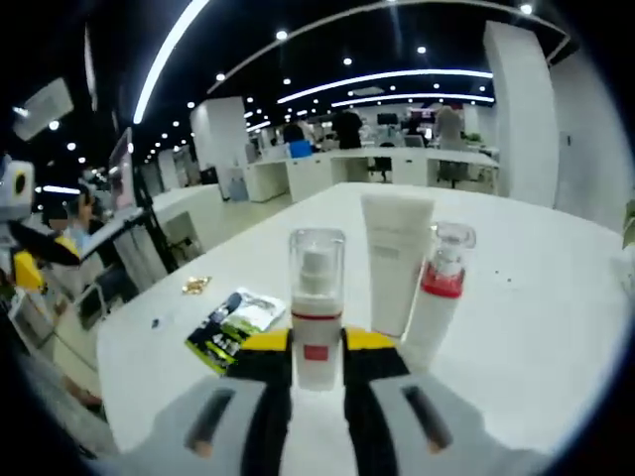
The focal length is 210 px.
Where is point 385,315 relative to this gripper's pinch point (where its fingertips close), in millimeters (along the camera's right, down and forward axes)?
(57, 25, 66)

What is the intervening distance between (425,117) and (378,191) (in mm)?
4644

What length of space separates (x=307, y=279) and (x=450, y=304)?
0.400 feet

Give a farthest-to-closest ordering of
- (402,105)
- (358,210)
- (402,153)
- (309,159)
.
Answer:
1. (402,105)
2. (309,159)
3. (402,153)
4. (358,210)

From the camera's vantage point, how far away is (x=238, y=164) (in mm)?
3978

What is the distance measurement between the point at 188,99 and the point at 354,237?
5110mm

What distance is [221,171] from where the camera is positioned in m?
4.182

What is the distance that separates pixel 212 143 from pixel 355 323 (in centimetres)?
482.8

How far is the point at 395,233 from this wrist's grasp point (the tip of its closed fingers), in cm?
8.2

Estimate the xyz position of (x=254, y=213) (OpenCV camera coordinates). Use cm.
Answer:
(-102.8, -37.4, 326.6)

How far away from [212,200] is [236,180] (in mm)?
2422

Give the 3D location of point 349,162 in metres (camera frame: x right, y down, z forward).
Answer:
(0.469, -1.098, 2.907)

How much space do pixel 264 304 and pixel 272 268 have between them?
0.113 metres

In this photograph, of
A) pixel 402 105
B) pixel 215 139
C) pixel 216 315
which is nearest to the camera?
pixel 216 315

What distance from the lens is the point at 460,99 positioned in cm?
402.3

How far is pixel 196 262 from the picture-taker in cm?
49.6

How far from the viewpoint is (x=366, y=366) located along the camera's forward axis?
0.071 meters

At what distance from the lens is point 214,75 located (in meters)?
2.741

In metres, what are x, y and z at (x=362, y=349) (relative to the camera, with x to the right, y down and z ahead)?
(0.020, 0.052, 0.084)

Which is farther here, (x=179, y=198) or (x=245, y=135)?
(x=245, y=135)

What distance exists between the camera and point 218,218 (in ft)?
6.397

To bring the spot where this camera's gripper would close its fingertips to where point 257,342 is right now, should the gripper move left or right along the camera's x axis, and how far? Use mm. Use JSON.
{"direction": "left", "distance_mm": 41}

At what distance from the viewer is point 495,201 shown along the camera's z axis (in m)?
0.583

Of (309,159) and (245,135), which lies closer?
(309,159)

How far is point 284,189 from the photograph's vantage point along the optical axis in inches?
158.62

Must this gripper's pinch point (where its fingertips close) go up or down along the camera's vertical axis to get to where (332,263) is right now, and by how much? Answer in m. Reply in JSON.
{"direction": "up", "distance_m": 0.044}

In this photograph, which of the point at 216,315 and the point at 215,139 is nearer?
the point at 216,315
